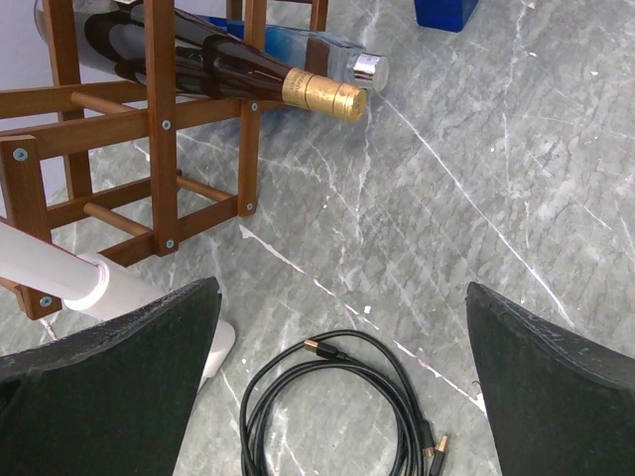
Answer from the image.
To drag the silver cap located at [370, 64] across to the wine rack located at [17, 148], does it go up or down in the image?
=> Down
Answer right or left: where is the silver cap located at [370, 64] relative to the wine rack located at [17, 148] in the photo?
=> Right
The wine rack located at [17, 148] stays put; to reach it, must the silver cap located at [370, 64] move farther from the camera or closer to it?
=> Closer
